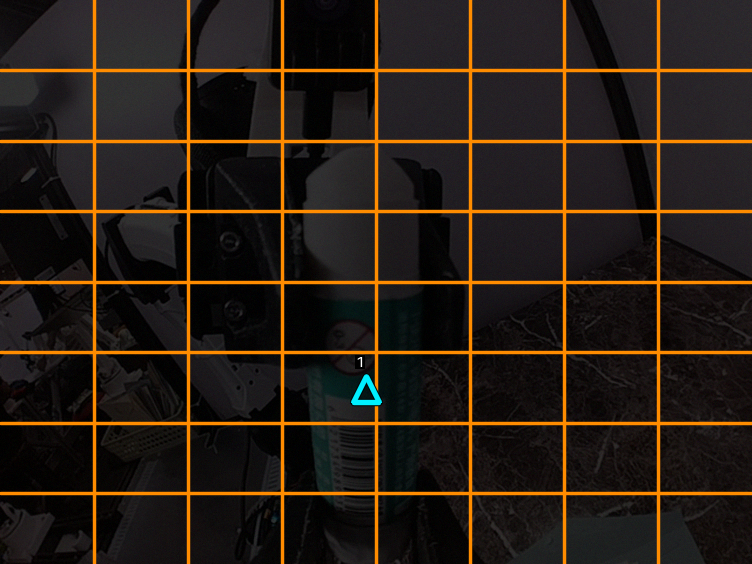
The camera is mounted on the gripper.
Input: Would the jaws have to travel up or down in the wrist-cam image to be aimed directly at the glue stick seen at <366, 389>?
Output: up
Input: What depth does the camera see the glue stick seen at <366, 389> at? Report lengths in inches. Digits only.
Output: 2.7
